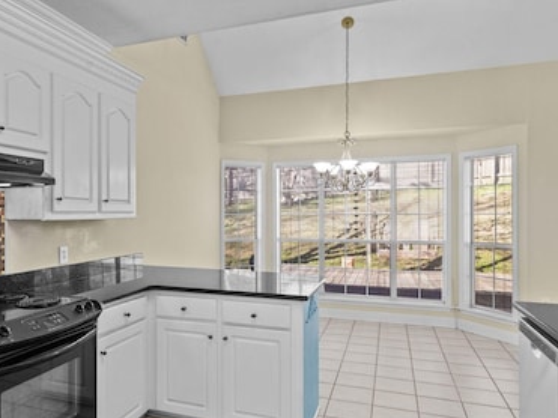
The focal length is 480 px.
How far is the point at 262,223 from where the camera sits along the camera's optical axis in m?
6.65

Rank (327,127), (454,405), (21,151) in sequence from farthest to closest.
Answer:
(327,127), (454,405), (21,151)

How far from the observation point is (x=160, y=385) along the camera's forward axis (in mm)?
3028

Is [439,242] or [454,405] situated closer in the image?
[454,405]

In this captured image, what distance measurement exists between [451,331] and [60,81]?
509cm

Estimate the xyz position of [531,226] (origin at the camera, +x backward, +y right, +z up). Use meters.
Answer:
(-5.19, 2.53, -0.18)

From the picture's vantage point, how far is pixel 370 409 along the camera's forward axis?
135 inches

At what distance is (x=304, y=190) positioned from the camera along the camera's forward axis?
6.70 m

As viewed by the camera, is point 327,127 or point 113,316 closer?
point 113,316

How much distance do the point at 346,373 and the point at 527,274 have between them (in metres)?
2.33

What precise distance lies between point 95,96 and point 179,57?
7.17 ft

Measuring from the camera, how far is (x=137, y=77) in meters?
3.44

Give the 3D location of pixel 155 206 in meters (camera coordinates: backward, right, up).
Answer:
(-4.47, -1.20, 0.02)

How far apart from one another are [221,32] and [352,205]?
2.78 metres

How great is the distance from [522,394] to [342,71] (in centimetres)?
412

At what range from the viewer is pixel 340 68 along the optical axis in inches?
223

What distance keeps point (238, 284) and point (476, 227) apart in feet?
12.4

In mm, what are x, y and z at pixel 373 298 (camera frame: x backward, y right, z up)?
(-6362, 1203, -1173)

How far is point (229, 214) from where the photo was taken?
639cm

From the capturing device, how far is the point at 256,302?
2.85 meters

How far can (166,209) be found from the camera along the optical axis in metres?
4.70

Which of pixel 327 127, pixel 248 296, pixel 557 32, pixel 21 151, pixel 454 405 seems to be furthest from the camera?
pixel 327 127

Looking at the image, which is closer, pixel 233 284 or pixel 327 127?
pixel 233 284
